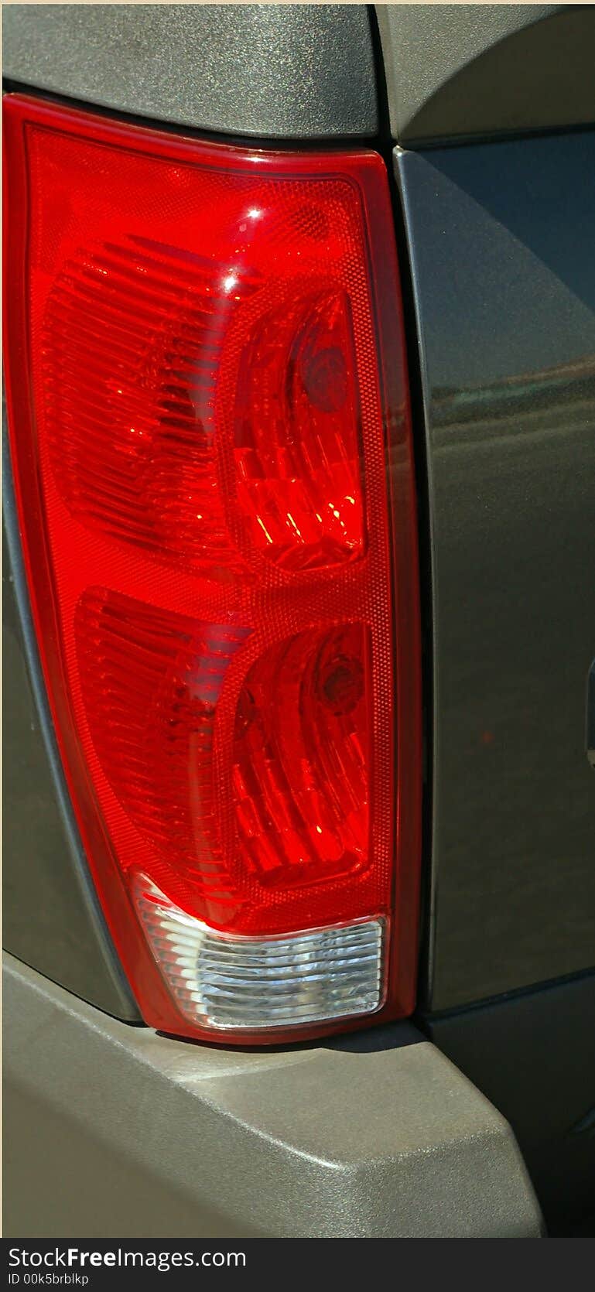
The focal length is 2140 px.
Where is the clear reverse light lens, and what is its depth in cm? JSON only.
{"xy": [263, 969], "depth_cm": 106.4}
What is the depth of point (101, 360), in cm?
102.0
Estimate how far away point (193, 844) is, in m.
1.061
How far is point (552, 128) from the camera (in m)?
1.016
